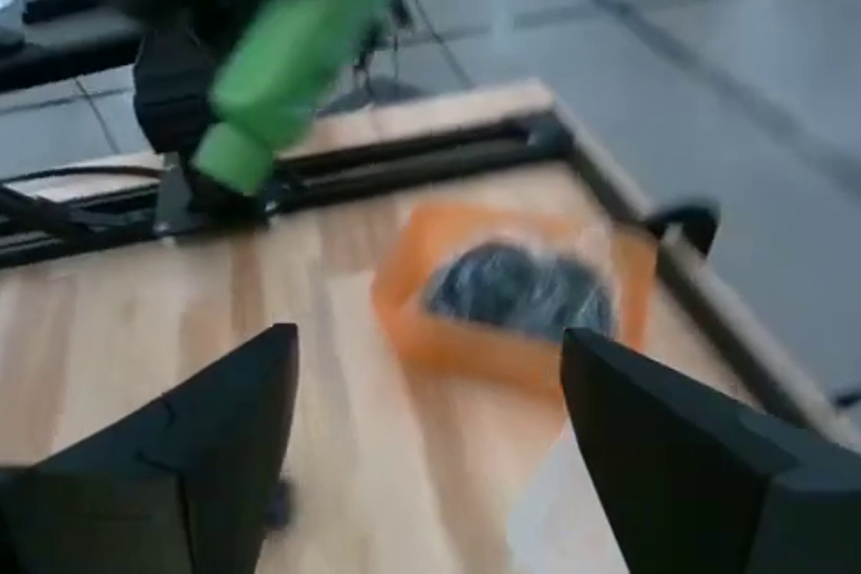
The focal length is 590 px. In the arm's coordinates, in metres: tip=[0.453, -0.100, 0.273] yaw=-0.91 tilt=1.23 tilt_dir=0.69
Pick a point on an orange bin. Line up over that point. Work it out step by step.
Orange bin: pixel (465, 347)
Spot straight below the gripper: below the picture
Error right in the picture ≈ 0.032 m
Error up in the picture ≈ 0.203 m
Picture right, in the arm's axes = (cos(yaw), sin(yaw)) = (cos(-0.91), sin(-0.91)) = (0.614, -0.790)
Picture up, in the arm's axes = (-sin(yaw), cos(yaw)) = (0.790, 0.614)
Move = error right × picture right + error up × picture up = 0.032 × (0.614, -0.790) + 0.203 × (0.790, 0.614) = (0.180, 0.099) m
New position = tip + move = (0.453, -0.100) + (0.180, 0.099) = (0.633, -0.001) m
Length of the move = √(0.180² + 0.099²) = 0.205 m
Lined up before the move (within 0.02 m)? 0.205 ≥ 0.02, so no
